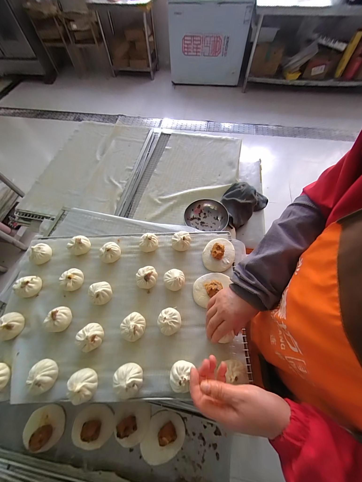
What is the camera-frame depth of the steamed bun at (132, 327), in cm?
41.8
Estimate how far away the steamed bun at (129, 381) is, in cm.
37.3
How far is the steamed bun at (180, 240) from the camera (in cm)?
51.2
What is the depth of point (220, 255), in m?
0.481
